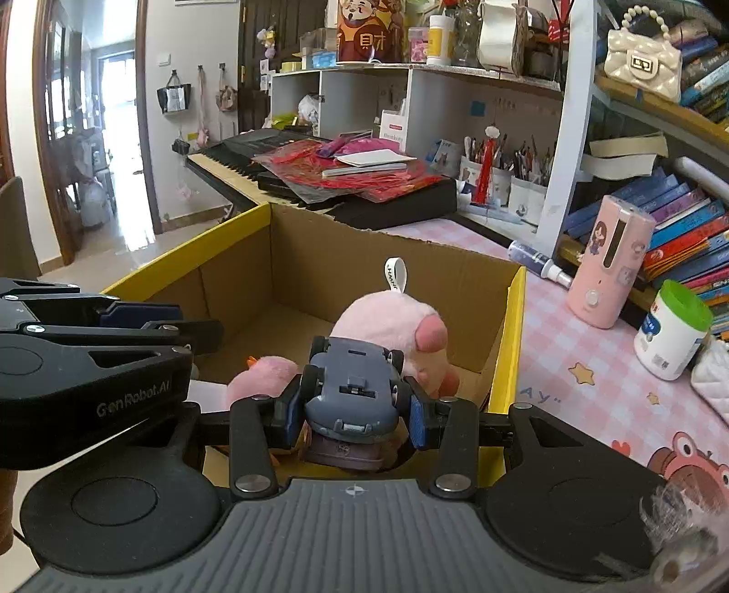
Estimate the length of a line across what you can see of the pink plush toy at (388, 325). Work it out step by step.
Real size: about 6.4 cm
Opposite edges: (352, 303), (448, 362)
Size in pixels = sqrt((448 - 352)^2 + (362 - 303)^2) = 113 px
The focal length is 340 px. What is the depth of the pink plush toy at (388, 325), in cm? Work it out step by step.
Depth = focal length * real size / size in pixels = 340 * 6.4 / 113 = 19.3 cm
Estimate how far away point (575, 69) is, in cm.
32.8
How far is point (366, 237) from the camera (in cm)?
28.7
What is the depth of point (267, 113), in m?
1.86
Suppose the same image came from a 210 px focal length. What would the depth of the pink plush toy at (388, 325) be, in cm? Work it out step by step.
Depth = focal length * real size / size in pixels = 210 * 6.4 / 113 = 11.9 cm
